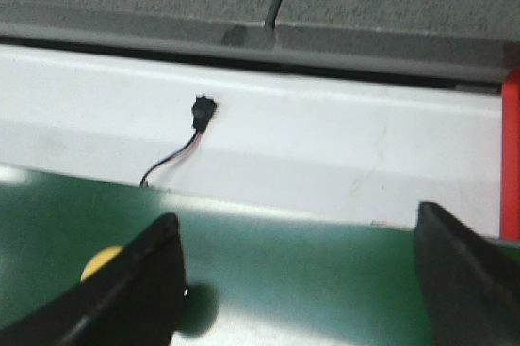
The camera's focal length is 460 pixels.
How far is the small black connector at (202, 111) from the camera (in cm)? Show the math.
Actual size ≈ 3.5 cm
Opposite edges: (195, 128), (208, 98)
Apparent size = √((208 − 195)² + (128 − 98)²) = 33 px
Depth = focal length × actual size ÷ apparent size = 460 × 3.5 ÷ 33 = 48.8 cm
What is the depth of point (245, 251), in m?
0.34
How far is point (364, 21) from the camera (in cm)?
40.0
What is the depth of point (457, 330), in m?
0.09
